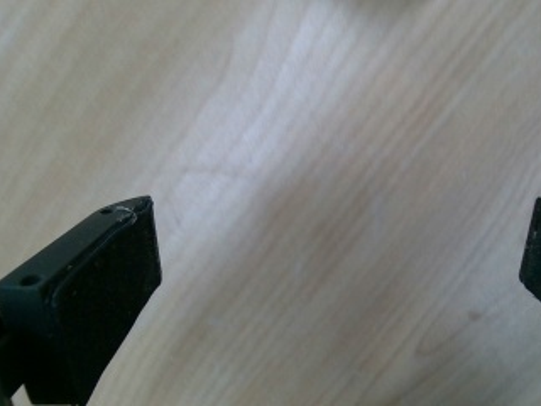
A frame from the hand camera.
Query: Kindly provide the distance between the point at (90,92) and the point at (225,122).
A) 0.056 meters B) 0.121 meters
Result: A
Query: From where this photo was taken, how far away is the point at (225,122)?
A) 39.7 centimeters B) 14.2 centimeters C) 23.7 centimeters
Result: B
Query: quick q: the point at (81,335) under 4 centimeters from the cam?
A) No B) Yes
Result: A
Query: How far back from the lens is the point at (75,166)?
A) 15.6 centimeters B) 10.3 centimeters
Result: A
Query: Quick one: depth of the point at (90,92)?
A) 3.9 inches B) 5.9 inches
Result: B
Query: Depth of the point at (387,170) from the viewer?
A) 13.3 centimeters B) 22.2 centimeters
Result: A
